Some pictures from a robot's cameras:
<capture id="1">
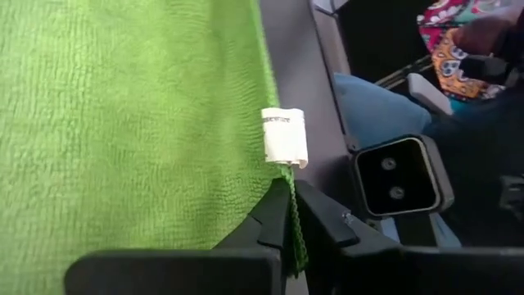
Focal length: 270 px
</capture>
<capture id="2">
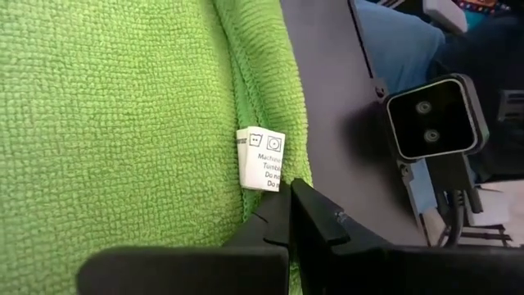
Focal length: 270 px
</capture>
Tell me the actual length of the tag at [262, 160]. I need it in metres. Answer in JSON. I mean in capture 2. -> {"result_m": 0.023}
